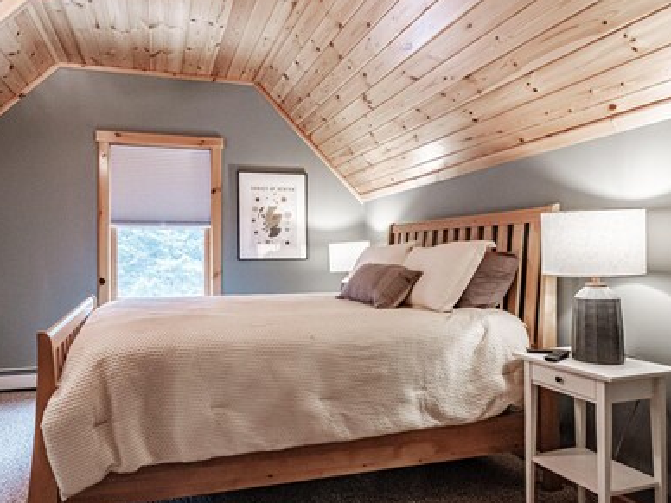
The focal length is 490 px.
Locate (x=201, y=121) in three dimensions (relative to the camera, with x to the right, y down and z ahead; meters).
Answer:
(-1.22, -1.17, 4.32)

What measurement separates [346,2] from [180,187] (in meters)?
2.30

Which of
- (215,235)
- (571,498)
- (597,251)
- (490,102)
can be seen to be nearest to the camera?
(597,251)

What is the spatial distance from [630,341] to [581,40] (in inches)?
51.5

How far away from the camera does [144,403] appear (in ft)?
5.58

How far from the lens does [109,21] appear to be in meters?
3.19

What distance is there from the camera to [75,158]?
3.95m

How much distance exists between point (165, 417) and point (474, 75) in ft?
7.38

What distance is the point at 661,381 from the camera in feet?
6.40

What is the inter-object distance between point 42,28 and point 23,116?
0.88m

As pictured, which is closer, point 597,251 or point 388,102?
point 597,251

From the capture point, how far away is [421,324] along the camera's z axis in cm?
224

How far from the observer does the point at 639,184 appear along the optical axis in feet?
7.28

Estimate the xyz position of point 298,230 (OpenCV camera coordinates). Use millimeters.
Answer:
(-368, -200, 4619)

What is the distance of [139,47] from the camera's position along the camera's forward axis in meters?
3.64

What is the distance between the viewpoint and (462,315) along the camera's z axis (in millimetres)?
2418

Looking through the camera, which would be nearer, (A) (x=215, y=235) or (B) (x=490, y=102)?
(B) (x=490, y=102)

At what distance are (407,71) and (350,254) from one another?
176 cm

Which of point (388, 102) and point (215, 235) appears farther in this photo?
point (215, 235)

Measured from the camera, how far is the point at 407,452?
2.18 meters

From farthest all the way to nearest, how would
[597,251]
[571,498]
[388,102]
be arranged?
[388,102] → [571,498] → [597,251]

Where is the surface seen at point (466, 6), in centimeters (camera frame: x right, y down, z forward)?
(59, -113, 230)

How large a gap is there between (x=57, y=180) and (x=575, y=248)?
12.5 feet
